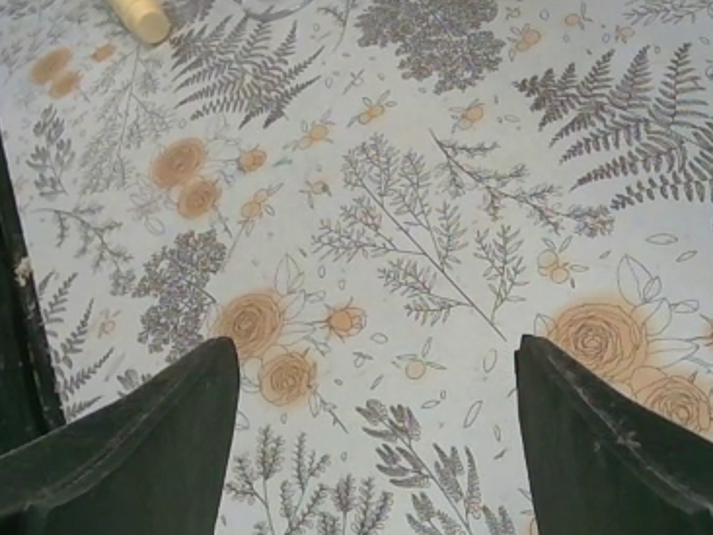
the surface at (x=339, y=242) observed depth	15.6 in
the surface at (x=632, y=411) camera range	4.0 in
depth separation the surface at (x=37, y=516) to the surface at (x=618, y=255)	10.3 in
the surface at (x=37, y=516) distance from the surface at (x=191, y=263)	14.5 in
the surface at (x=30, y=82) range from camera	24.4 in
